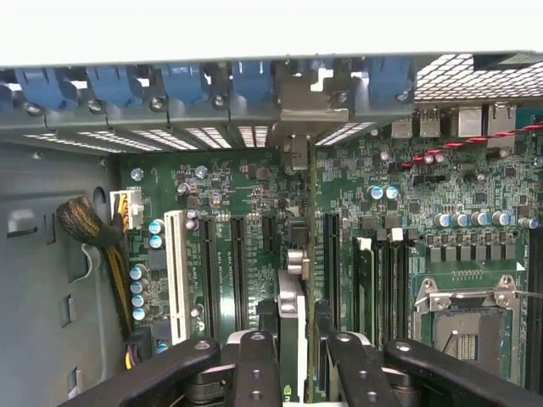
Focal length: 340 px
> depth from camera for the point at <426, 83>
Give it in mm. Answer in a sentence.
It's 152 mm away.
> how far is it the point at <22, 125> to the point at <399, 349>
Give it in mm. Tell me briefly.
About 139 mm, straight-line.
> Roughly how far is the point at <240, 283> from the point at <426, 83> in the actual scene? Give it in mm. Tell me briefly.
Around 159 mm, point to point.
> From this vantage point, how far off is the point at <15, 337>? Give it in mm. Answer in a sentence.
It's about 131 mm away.
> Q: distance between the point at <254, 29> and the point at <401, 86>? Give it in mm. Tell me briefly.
Roughly 55 mm.
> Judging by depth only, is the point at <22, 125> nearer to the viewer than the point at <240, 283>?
yes
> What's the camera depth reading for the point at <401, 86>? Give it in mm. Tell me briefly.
102 mm from the camera.
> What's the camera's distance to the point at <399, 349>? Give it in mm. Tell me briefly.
Around 98 mm.
